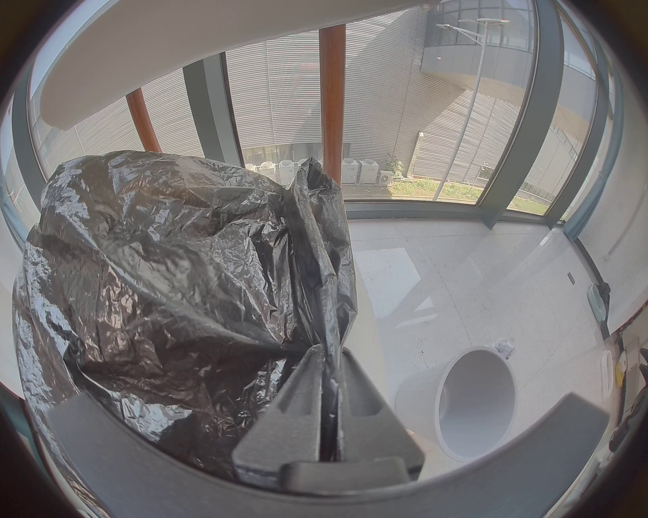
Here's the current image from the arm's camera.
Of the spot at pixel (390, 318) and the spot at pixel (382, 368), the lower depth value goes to the spot at pixel (382, 368).
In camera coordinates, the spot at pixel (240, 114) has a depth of 17.8 in.
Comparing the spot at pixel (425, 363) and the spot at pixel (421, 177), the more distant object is the spot at pixel (421, 177).
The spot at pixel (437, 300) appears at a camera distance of 24.2 in.
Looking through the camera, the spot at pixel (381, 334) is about 20.8 in away.
